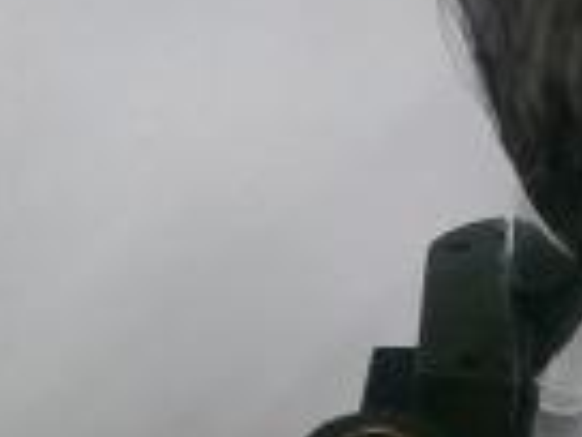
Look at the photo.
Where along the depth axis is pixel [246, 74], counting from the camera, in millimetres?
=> I'd say 261 mm.
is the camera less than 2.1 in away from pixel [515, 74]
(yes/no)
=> no
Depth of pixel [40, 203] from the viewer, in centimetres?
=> 23.2 cm from the camera.
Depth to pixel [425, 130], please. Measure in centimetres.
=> 25.3 cm or so.
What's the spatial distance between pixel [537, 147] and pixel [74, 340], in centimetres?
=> Estimated: 15.9 cm.
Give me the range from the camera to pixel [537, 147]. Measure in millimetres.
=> Approximately 68 mm.
